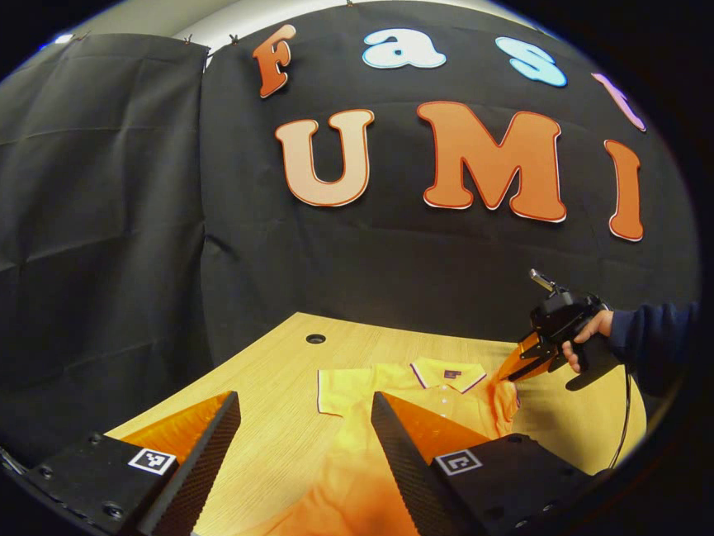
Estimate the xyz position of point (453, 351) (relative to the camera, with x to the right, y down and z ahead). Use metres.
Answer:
(0.267, 0.243, 0.643)

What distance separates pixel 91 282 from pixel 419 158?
3.203 feet

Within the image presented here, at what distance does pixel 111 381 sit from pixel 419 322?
0.999 m

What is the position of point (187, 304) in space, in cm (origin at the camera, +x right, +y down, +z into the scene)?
(-57.3, 13.7, 76.0)

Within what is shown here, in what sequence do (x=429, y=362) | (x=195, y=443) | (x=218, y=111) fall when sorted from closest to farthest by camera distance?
(x=195, y=443) < (x=429, y=362) < (x=218, y=111)

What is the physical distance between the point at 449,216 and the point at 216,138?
81.3 centimetres

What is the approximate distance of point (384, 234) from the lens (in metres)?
0.702

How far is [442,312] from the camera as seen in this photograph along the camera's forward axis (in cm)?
71.8

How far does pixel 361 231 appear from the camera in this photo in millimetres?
719

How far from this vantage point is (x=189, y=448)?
0.219ft

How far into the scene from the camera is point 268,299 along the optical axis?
0.842 meters

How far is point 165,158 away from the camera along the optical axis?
647 millimetres

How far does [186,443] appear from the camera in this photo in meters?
0.070

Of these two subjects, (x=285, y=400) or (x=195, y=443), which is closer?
(x=195, y=443)

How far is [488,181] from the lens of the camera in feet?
1.830

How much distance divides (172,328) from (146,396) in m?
0.309

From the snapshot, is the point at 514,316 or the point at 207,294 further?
the point at 207,294

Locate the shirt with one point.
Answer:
[356,484]
